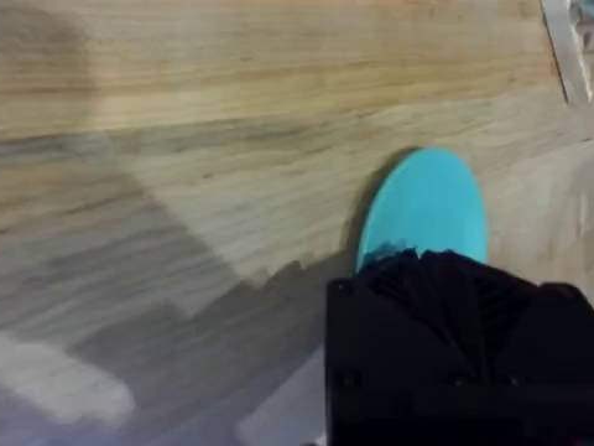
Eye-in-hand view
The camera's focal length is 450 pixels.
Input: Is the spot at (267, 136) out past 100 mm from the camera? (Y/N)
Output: Y
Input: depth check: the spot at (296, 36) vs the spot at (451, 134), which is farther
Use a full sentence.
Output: Between the spot at (451, 134) and the spot at (296, 36), the one that lies farther from the camera is the spot at (451, 134).
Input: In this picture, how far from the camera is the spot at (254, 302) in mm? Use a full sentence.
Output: In this image, the depth of the spot at (254, 302) is roughly 161 mm.
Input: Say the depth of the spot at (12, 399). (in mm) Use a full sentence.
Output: Seen from the camera, the spot at (12, 399) lies at a depth of 113 mm.
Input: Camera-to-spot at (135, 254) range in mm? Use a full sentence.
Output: The estimated depth of the spot at (135, 254) from the camera is 130 mm.
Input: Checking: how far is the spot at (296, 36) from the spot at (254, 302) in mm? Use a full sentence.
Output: The distance of the spot at (296, 36) from the spot at (254, 302) is about 97 mm.
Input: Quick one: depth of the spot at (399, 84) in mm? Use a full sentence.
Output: The camera depth at the spot at (399, 84) is 207 mm.
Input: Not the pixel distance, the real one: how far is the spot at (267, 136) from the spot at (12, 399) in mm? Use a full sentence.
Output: The spot at (12, 399) lies at a distance from the spot at (267, 136) of about 105 mm.
